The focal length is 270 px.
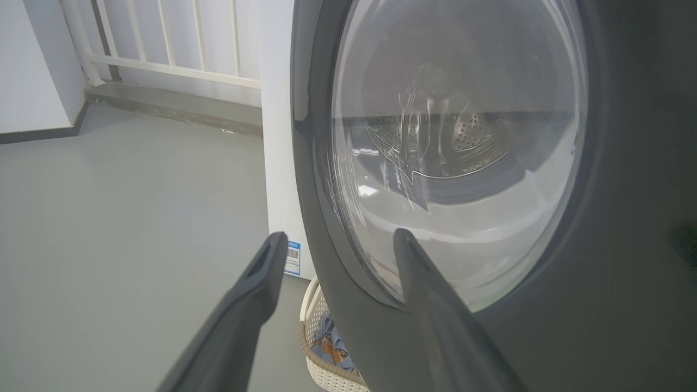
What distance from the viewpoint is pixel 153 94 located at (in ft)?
4.524

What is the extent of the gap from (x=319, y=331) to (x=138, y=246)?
51.7cm

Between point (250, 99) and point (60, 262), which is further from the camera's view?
point (250, 99)

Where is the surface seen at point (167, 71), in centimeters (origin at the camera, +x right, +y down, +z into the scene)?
(-86.2, -57.8, 128.6)

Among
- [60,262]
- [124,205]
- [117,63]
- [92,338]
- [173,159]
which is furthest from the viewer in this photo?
[117,63]

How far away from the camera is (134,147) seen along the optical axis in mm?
1068

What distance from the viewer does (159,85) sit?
1423 millimetres

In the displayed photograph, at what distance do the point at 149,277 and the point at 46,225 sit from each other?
371mm

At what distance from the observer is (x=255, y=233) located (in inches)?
30.05

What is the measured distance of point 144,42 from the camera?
1.227m

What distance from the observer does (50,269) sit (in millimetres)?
577

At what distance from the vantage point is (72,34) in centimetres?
116.9

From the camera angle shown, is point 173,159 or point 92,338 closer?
point 92,338

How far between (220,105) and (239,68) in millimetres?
249

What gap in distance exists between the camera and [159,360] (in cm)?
46.6

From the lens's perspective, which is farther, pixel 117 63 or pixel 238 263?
pixel 117 63

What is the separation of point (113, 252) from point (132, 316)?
21.2 cm

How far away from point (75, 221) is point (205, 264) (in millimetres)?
404

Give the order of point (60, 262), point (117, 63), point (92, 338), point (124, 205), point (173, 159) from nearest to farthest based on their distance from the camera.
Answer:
point (92, 338) < point (60, 262) < point (124, 205) < point (173, 159) < point (117, 63)

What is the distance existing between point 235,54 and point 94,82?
0.818 meters

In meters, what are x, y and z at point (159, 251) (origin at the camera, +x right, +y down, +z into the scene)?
(-0.465, 0.153, 0.669)

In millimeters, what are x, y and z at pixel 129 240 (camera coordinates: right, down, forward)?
(-557, 130, 683)

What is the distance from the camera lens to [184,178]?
942 mm
